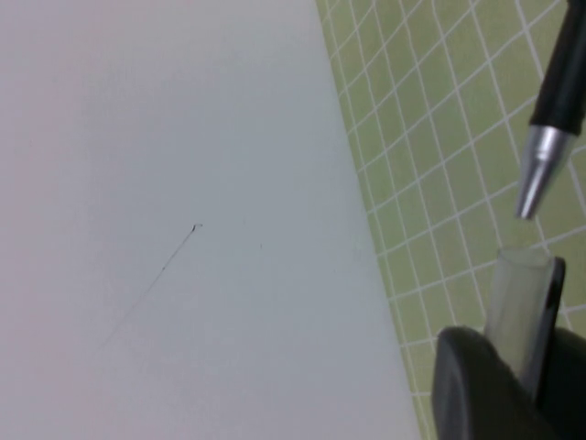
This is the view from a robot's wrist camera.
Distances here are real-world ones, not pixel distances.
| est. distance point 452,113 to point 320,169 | 7 inches |
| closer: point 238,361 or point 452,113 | point 452,113 |
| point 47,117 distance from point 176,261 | 7 inches |
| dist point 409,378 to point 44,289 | 14 inches |
